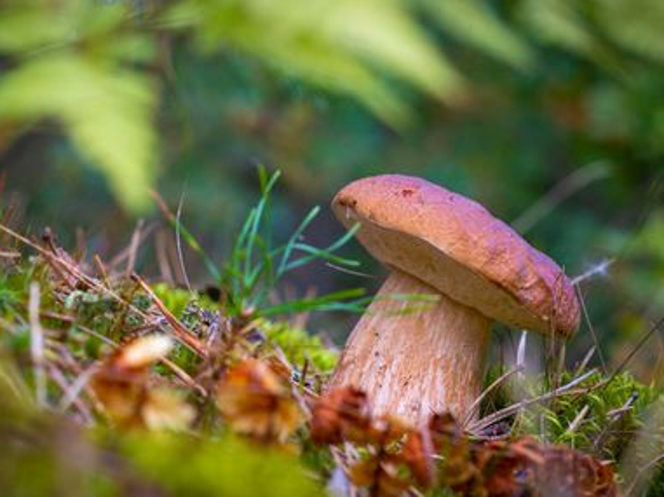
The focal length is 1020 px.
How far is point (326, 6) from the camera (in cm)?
25.6
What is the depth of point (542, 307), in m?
0.368
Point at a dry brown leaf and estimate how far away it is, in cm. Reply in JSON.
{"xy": [258, 401], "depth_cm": 27.8}
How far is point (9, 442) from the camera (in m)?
0.238
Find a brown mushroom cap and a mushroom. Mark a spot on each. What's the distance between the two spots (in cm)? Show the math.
Brown mushroom cap: pixel (459, 251), depth ≈ 35.7 cm
Mushroom: pixel (453, 288), depth ≈ 38.4 cm
Difference across the image ≈ 1.4 cm
Depth difference = 38.4 - 35.7 = 2.7 cm
Distance = √(difference across the image² + depth difference²) = √(1.4² + 2.7²) = 3.0 cm
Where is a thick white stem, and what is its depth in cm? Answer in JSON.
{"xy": [415, 353], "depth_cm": 39.5}
